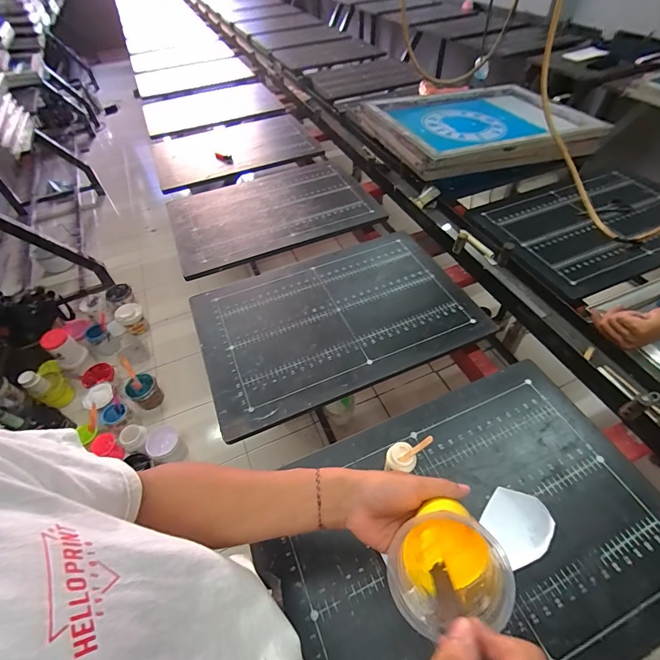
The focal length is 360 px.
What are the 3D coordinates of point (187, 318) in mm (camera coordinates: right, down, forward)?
(-752, -62, 1891)

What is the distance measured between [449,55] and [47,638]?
107.69 inches

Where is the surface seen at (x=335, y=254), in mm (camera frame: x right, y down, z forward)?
(13, -199, 940)

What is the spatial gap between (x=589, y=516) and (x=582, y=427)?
14.4 centimetres

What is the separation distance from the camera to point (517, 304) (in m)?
0.79

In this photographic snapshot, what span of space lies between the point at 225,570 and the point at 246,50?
237.8 cm

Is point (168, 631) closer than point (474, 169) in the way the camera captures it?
Yes

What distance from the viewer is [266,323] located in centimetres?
80.0

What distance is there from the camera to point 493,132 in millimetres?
1047

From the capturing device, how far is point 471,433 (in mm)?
618

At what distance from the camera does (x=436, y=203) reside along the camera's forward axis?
99.1 centimetres

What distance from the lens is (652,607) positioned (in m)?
0.46

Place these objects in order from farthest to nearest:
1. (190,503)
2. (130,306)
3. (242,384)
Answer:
(130,306)
(242,384)
(190,503)

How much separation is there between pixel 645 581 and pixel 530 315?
466 mm

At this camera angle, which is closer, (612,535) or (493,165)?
(612,535)

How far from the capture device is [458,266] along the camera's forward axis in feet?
2.98

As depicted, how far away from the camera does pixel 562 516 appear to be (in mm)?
531

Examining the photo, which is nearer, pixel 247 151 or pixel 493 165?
pixel 493 165

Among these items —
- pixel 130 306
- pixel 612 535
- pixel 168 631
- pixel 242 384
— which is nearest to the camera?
pixel 168 631

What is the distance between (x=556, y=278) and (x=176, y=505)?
0.88 m

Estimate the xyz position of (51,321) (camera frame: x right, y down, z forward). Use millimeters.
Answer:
(-1302, -39, 1674)

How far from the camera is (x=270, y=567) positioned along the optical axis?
1.677 ft

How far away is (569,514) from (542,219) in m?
0.75
